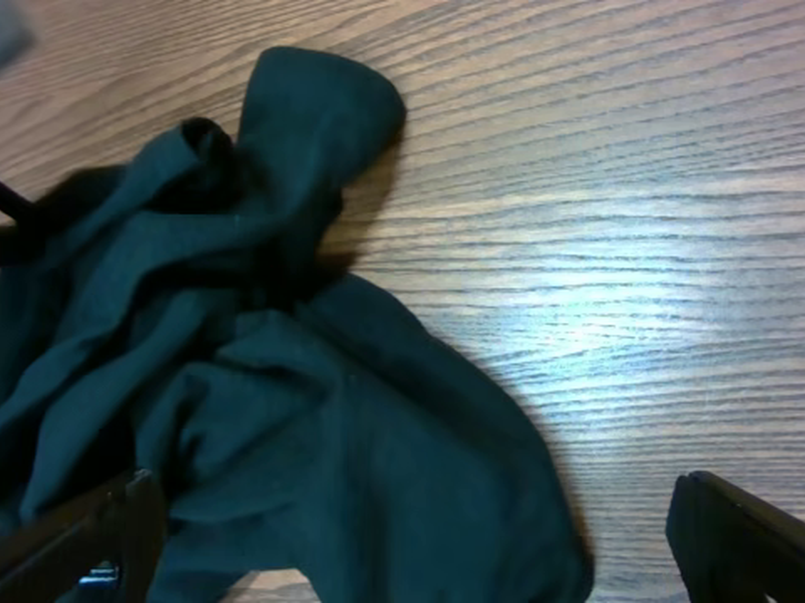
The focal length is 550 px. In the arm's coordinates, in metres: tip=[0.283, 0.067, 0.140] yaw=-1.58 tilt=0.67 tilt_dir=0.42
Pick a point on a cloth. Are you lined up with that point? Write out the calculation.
Cloth: pixel (165, 352)
Going straight down, the gripper lands at: (522, 437)
Offset right in the picture ~ -0.152 m
Offset up in the picture ~ 0.035 m
Picture right, in the arm's axes = (cos(yaw), sin(yaw)) = (cos(-1.58), sin(-1.58)) = (-0.009, -1.000)
Picture up, in the arm's axes = (-sin(yaw), cos(yaw)) = (1.000, -0.009)
Move = offset right * picture right + offset up * picture up = -0.152 * (-0.009, -1.000) + 0.035 * (1.000, -0.009) = (0.036, 0.152) m
Goal = tip + move = (0.283, 0.067) + (0.036, 0.152) = (0.319, 0.219) m
Distance to move = sqrt(0.036**2 + 0.152**2) = 0.156 m
Lined up (within 0.02 m)? 0.156 >= 0.02, so no
